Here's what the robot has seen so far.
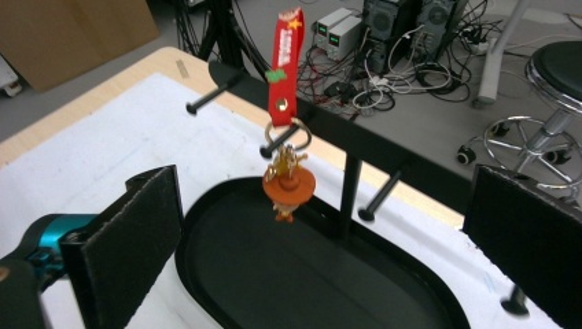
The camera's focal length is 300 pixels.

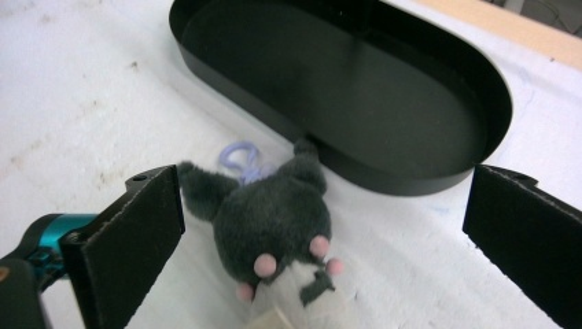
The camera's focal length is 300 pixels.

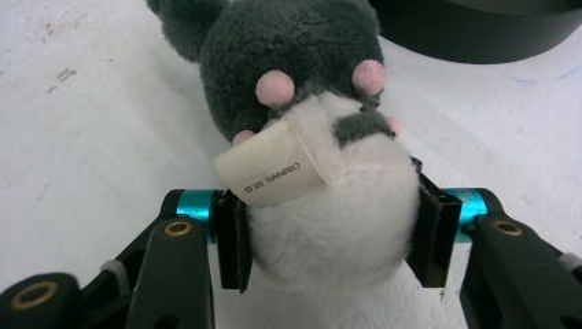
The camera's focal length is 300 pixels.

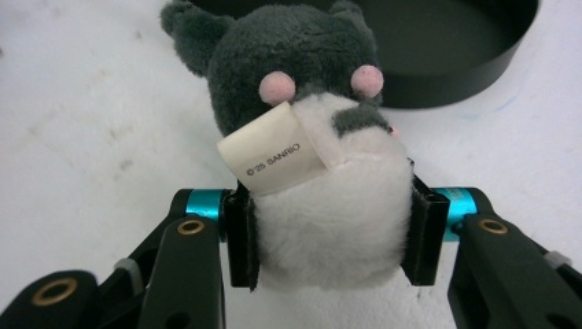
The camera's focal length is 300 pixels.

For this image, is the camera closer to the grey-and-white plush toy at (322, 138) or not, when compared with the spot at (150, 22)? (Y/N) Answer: Y.
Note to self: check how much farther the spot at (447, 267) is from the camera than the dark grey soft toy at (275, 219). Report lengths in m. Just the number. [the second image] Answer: 0.038
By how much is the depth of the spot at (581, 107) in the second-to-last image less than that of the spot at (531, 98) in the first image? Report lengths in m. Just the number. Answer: 1.249
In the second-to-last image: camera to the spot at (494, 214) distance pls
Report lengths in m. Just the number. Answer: 0.074
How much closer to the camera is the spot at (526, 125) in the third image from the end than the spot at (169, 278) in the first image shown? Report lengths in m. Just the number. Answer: 0.074
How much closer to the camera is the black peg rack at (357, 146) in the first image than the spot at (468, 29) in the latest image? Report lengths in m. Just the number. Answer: 0.041
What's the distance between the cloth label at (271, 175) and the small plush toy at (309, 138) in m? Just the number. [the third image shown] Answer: 0.012
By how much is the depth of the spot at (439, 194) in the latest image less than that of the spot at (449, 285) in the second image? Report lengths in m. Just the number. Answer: 0.097
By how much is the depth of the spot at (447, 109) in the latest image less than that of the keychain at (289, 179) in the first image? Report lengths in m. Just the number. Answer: 0.043
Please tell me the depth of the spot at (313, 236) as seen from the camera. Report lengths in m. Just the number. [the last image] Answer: 0.078
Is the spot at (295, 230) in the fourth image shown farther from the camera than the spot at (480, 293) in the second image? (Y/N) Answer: N.
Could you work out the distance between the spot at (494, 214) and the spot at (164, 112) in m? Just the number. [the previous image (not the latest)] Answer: 0.129
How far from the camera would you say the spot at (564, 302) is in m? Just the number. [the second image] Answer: 0.061
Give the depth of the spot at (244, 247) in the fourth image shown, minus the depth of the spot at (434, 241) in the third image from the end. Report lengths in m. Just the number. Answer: -0.111
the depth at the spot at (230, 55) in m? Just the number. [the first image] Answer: 1.389
